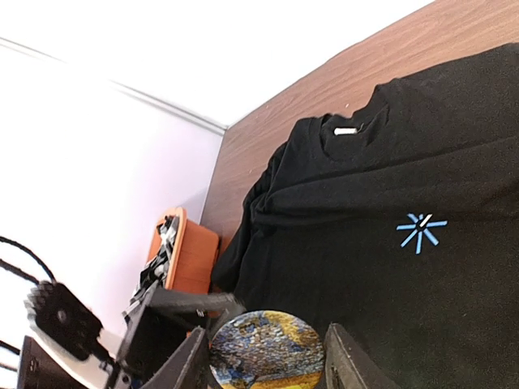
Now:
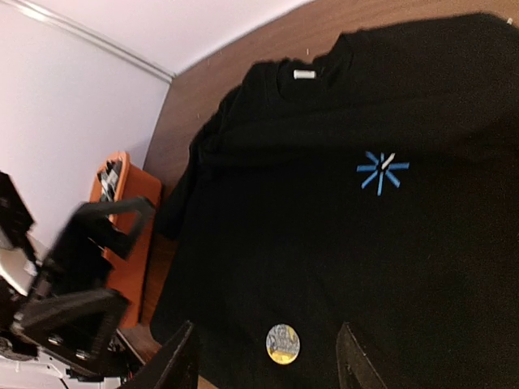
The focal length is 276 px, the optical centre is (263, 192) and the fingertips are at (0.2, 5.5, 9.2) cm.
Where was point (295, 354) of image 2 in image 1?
out of view
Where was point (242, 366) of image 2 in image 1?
out of view
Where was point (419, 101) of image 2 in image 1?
[454, 155]
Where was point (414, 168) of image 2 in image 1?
[452, 225]
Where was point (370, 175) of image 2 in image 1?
[409, 234]
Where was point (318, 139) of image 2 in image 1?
[358, 200]
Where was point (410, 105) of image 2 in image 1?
[445, 161]
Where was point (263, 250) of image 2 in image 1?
[310, 305]
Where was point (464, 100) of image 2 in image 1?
[496, 151]
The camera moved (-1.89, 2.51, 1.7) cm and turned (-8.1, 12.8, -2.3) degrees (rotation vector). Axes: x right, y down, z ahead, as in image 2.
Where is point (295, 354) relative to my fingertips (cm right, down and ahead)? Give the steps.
Same point in image 1: out of view, so can't triangulate
Depth ≈ 24.5 cm
Right of the camera ≈ 3.3 cm
Down from the camera ≈ 16.4 cm
Offset = (right, down, depth) − fingertips = (3.3, 16.4, 24.5) − (0.2, 5.5, 9.2) = (3.1, 10.9, 15.3) cm
Between the fingers? no
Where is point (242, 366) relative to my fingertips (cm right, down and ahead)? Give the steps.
Same point in image 1: out of view, so can't triangulate
Depth ≈ 27.4 cm
Right of the camera ≈ -2.5 cm
Down from the camera ≈ 20.1 cm
Offset = (right, down, depth) − fingertips = (-2.5, 20.1, 27.4) − (0.2, 5.5, 9.2) = (-2.7, 14.6, 18.2) cm
Between the fingers? no
